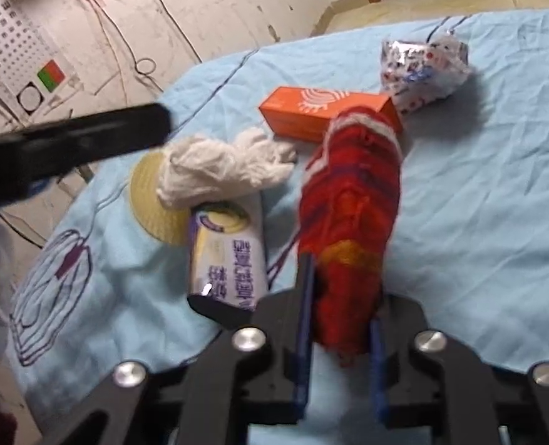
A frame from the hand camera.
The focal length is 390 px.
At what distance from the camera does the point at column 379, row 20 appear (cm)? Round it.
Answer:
197 cm
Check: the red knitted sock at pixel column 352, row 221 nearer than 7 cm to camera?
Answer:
no
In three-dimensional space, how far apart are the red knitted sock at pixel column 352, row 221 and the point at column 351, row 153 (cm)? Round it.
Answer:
2 cm
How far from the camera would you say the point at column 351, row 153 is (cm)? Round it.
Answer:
10 cm
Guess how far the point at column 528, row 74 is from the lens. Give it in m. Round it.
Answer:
0.17 m
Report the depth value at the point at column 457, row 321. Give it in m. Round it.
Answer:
0.12 m
